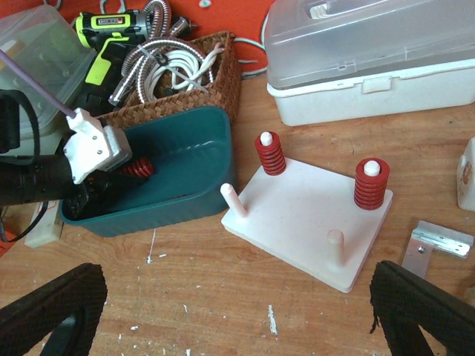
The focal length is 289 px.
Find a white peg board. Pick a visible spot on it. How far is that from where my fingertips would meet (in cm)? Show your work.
Where the fingertips would meet: pixel (237, 275), depth: about 9.6 cm
White peg board: pixel (304, 215), depth: about 32.4 cm
Forward = object depth - fingertip depth = 32.4 - 9.6 = 22.8 cm
Right of the fingertips: about 7.7 cm
Down from the fingertips: about 1.1 cm
Straight-line distance = sqrt(forward^2 + right^2 + down^2) = sqrt(22.8^2 + 7.7^2 + 1.1^2) = 24.1 cm
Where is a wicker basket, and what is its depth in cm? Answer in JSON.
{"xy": [218, 72], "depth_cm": 41.6}
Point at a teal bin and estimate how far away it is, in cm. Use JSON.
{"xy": [186, 156], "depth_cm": 46.0}
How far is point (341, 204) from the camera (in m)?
0.32
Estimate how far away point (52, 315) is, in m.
0.07
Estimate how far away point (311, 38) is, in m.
0.33
